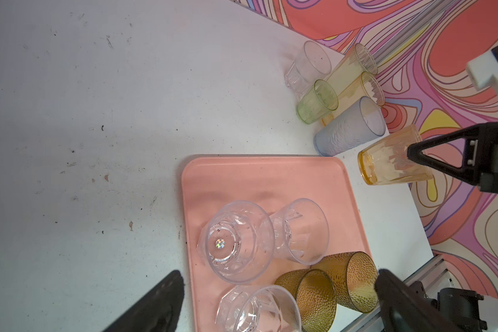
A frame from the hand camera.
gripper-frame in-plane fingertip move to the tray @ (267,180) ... 2.2 centimeters to the left / 9.7 centimeters down
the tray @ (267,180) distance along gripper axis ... 25.9 centimeters
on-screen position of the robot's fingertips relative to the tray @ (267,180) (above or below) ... below
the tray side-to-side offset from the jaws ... 2.2 centimeters to the left
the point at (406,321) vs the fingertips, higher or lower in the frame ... lower
